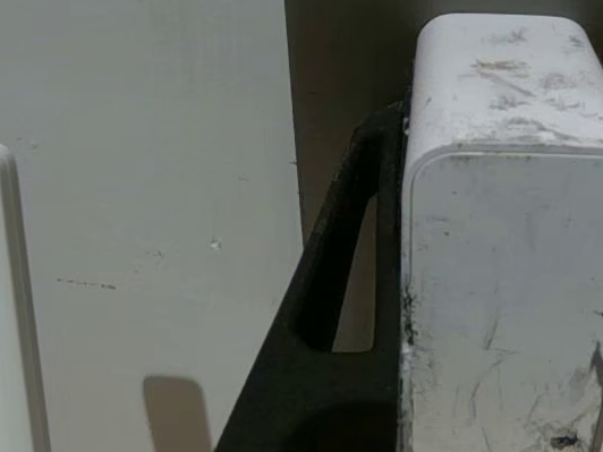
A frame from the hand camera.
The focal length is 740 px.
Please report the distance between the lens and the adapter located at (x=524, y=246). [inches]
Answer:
3.5
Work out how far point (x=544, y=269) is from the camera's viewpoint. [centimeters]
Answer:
8.9
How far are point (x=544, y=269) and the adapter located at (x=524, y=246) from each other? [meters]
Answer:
0.004
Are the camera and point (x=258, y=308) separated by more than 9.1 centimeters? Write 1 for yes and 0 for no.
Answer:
1
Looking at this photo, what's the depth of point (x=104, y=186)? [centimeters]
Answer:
15.9
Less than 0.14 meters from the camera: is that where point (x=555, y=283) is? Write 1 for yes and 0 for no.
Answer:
1
